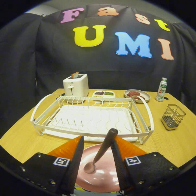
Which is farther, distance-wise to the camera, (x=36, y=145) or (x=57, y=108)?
(x=57, y=108)

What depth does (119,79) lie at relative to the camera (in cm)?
81.8

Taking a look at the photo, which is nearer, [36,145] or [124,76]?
[36,145]

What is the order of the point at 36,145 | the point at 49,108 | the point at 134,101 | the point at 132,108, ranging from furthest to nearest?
the point at 132,108 → the point at 134,101 → the point at 49,108 → the point at 36,145

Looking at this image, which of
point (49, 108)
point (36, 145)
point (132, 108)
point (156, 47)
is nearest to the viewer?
point (36, 145)

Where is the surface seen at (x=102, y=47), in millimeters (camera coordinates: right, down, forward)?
(41, -540, 705)

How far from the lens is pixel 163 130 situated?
27.9 cm

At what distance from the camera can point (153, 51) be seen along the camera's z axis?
2.120 ft

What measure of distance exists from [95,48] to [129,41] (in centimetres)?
34.4

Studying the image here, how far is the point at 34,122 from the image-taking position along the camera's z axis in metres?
0.263

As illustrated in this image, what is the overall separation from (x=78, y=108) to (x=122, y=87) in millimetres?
538

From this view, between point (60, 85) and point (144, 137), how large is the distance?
35.19 inches

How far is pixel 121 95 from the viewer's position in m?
0.684

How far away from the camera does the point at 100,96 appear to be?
629 millimetres

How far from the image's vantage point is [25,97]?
2.270 ft

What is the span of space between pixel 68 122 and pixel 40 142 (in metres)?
0.158

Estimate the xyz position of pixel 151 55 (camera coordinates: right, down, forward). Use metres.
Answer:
(0.524, -0.489, 0.672)

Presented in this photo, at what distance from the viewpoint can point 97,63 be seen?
0.770m

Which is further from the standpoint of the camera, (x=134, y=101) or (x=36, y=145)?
(x=134, y=101)

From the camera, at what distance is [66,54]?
2.429 feet

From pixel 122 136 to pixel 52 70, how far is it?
0.920m

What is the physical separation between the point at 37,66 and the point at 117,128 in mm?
1043

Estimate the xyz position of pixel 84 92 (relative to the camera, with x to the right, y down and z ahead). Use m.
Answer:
(-0.086, -0.040, 0.579)
